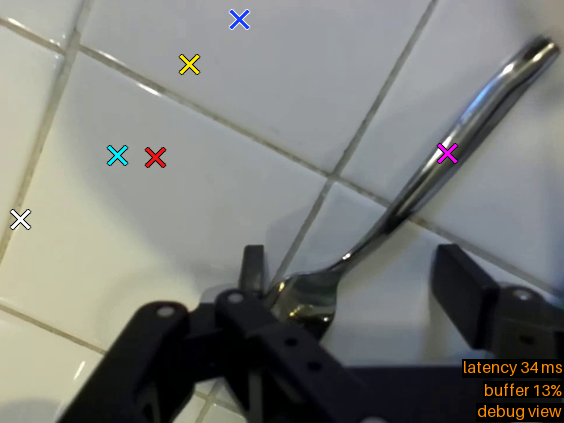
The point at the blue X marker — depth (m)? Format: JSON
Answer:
{"answer_m": 0.15}
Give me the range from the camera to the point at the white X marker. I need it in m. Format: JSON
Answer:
{"answer_m": 0.17}
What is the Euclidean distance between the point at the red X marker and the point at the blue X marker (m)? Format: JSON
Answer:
{"answer_m": 0.06}
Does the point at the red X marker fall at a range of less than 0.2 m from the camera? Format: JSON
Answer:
{"answer": true}
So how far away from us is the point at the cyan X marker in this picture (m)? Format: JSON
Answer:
{"answer_m": 0.17}
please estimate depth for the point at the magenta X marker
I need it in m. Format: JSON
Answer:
{"answer_m": 0.16}
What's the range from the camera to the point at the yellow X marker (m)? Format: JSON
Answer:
{"answer_m": 0.16}
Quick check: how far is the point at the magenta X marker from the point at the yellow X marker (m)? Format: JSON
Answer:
{"answer_m": 0.10}
